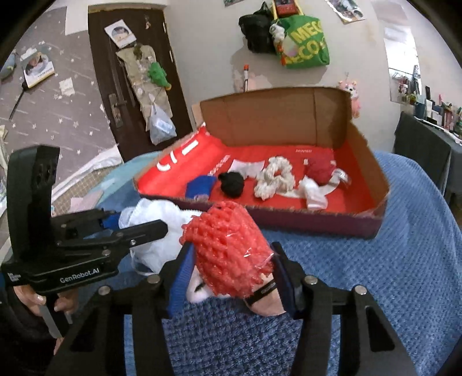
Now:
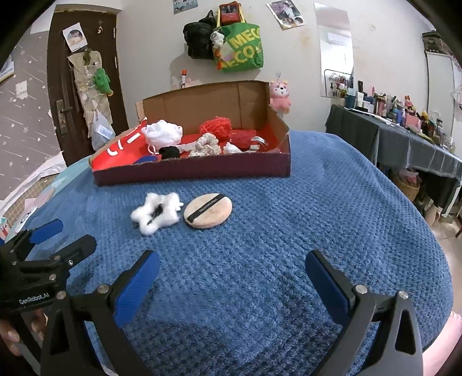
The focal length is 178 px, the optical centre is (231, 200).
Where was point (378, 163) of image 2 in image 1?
[446, 188]
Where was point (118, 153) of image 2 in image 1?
[171, 167]
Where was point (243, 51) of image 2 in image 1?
[307, 47]
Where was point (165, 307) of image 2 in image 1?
out of view
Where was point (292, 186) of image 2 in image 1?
[374, 257]
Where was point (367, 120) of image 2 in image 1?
[439, 137]
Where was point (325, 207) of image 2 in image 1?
[401, 297]
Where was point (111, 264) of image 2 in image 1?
hidden
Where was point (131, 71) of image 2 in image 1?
[189, 65]
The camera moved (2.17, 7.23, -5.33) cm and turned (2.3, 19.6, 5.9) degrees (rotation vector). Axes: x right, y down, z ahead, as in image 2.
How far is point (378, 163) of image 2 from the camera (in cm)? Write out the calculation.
Match in image 1: (446, 188)
Lens distortion: too large to triangulate
Estimated depth ≈ 65.6 cm
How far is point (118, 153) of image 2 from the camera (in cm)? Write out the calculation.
Match in image 1: (171, 167)
Lens distortion: too large to triangulate
Estimated depth ≈ 33.9 cm
